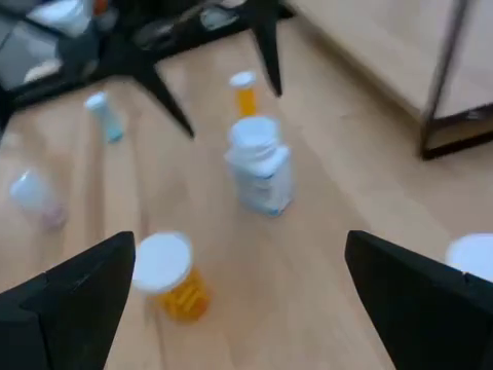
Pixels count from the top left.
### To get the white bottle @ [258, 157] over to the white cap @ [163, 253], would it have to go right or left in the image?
Left.

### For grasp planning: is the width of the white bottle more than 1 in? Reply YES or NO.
YES.

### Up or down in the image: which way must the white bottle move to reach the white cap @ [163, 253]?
Down.

